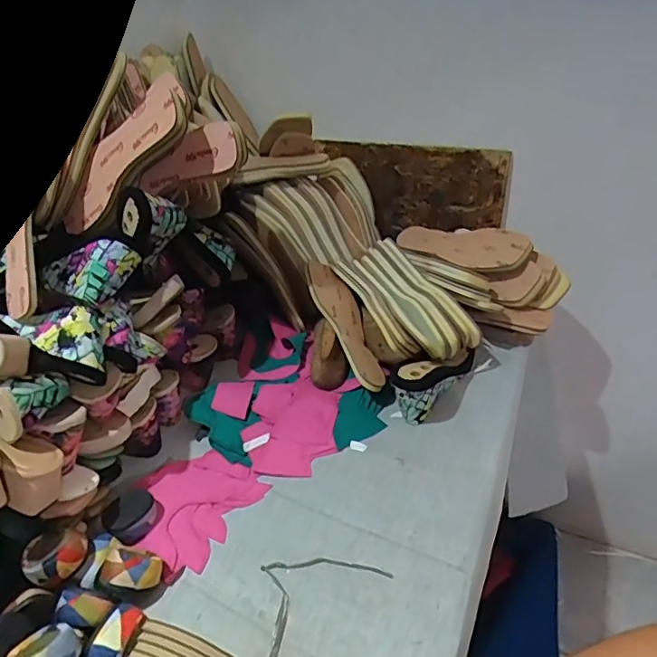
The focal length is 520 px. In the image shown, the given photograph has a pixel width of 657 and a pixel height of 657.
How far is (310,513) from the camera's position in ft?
2.121

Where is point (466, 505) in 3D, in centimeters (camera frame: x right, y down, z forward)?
(17.3, 22.1, 64.6)

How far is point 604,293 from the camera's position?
0.874 meters

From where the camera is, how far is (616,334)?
37.85 inches

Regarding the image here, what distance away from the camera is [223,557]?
1.993 ft

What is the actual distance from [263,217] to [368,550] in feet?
1.736

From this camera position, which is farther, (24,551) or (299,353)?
(299,353)

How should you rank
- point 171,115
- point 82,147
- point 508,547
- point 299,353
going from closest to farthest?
point 171,115, point 82,147, point 299,353, point 508,547

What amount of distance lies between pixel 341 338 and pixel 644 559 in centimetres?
107.6

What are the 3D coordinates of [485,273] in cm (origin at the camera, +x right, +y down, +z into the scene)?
(24.5, -8.5, 80.6)

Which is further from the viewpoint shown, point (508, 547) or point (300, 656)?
point (508, 547)

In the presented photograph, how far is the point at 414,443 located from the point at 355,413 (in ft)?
0.316

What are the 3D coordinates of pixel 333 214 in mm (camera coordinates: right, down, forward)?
(9, -196, 885)

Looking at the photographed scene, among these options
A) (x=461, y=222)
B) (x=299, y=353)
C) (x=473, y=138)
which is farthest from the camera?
(x=461, y=222)

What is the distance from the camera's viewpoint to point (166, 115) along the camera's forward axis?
573 millimetres

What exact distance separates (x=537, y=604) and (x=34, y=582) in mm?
1106

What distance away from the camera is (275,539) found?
62.0 cm

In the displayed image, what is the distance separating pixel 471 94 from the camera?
62.4cm

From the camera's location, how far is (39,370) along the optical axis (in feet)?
1.859

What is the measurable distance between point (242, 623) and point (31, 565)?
0.229 m

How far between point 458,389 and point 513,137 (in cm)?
36.7

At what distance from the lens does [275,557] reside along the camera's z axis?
603 mm

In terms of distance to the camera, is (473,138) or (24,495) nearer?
(24,495)
